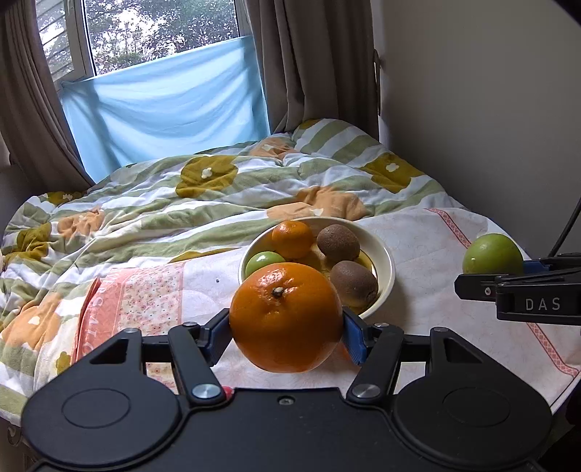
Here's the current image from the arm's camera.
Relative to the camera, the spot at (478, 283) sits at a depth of 15 centimetres.
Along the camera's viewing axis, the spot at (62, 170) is 110 centimetres out.
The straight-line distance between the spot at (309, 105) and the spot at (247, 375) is 121 centimetres.
